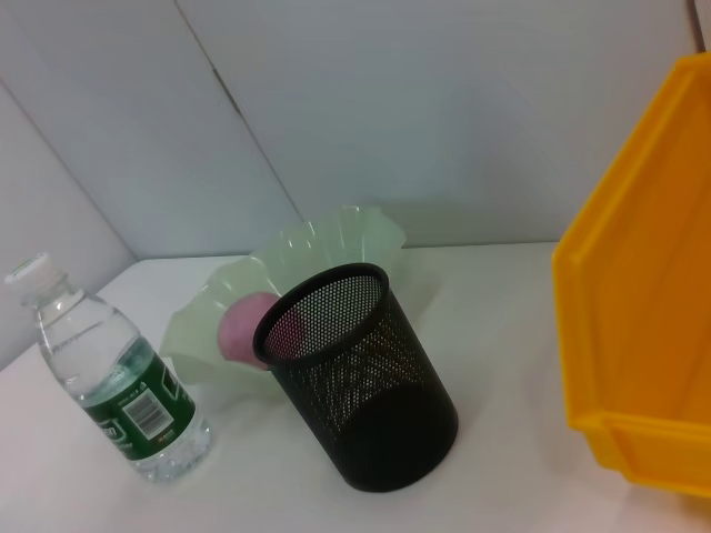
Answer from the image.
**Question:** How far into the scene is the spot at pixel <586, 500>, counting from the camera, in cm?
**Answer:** Maybe 31.2 centimeters.

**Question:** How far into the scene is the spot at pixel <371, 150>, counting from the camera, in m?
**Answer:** Depth: 0.556 meters.

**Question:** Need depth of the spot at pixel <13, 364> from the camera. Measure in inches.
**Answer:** Its depth is about 33.1 inches.

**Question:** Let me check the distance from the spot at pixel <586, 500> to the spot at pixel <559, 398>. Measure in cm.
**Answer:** Roughly 7.0 centimeters in a straight line.

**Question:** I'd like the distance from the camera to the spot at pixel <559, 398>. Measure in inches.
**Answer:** About 14.7 inches from the camera.

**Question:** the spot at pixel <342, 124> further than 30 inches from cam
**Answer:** Nope

